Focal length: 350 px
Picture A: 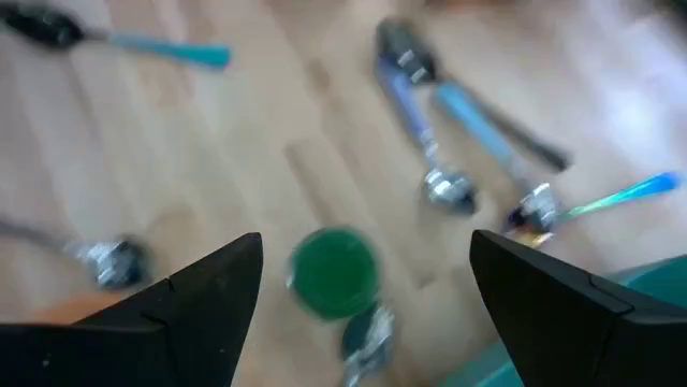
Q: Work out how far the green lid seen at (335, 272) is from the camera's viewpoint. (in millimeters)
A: around 168 mm
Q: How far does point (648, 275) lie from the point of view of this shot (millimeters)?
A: around 202 mm
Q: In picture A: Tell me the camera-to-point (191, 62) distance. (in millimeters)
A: around 316 mm
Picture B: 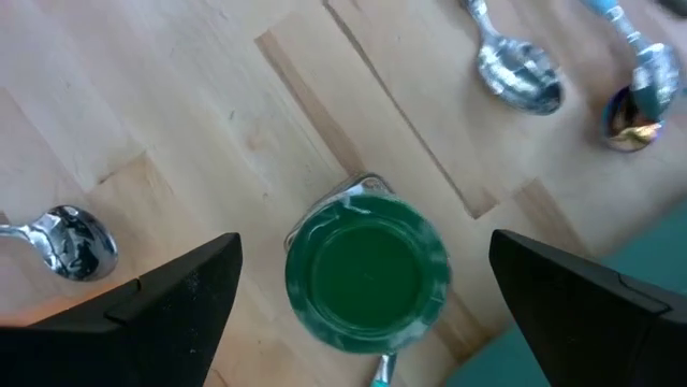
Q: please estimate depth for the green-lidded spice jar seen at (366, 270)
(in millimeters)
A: around 93 mm
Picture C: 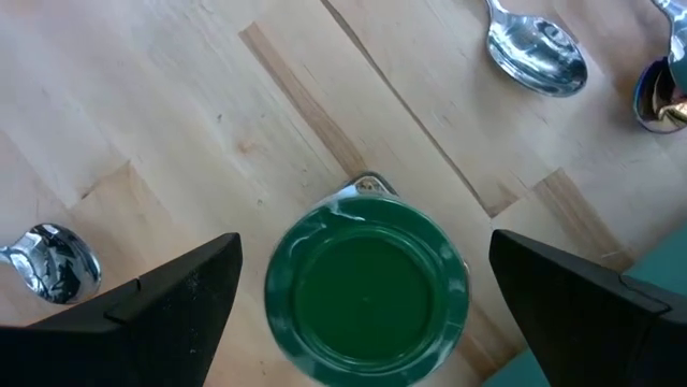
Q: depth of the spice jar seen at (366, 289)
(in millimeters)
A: around 74 mm
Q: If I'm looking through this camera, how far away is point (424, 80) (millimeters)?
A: around 176 mm
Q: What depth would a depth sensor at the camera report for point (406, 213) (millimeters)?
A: around 73 mm
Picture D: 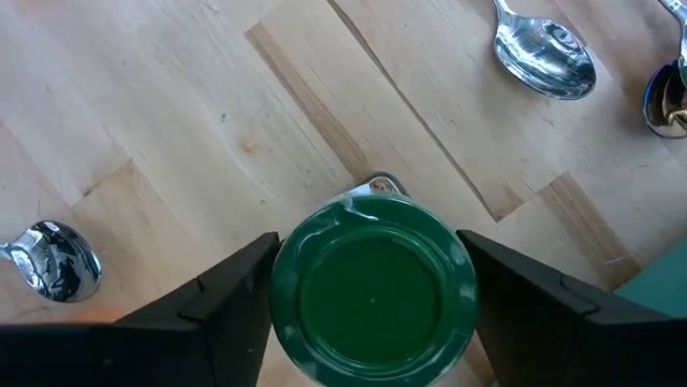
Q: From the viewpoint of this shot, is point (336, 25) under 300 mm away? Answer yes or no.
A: yes
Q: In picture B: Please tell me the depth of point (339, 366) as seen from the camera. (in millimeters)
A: around 206 mm
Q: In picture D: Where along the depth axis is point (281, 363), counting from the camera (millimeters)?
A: around 186 mm
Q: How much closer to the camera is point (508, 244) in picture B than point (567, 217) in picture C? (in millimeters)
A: 68 mm
